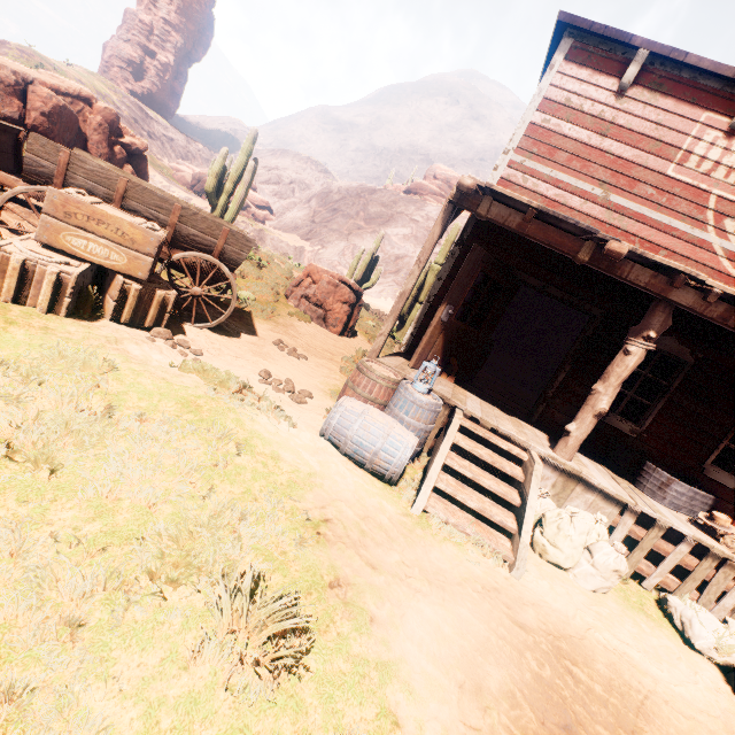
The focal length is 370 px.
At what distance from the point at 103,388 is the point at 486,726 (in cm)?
377

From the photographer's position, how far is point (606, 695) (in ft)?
9.47

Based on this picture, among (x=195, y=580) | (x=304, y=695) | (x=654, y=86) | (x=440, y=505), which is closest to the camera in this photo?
(x=304, y=695)

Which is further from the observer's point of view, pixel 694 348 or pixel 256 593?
pixel 694 348

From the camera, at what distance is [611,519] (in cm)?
505

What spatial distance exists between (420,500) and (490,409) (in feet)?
9.13

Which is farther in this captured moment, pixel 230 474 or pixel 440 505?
pixel 440 505

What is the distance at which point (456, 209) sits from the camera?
5441 millimetres

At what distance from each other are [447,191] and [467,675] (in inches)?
2029

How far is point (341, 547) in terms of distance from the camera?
2.87 metres

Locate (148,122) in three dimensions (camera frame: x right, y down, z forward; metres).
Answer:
(-29.49, -33.05, 49.53)

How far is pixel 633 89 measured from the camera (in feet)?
19.8

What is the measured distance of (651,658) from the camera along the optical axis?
3.65 meters

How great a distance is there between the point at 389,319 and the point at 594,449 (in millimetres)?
4566

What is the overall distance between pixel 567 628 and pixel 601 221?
615cm

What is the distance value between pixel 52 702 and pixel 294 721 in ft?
3.56

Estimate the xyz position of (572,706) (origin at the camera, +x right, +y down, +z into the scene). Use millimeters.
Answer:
(1464, 2424, 2625)

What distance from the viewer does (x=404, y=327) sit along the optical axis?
14141 mm

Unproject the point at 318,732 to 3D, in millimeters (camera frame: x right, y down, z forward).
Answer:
(-245, 1827, 1842)

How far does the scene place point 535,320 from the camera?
14039 mm

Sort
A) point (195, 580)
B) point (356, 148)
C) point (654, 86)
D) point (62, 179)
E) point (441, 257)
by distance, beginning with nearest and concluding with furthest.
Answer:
1. point (195, 580)
2. point (62, 179)
3. point (654, 86)
4. point (441, 257)
5. point (356, 148)

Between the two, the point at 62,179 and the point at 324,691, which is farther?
the point at 62,179

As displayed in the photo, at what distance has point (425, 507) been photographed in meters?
3.97
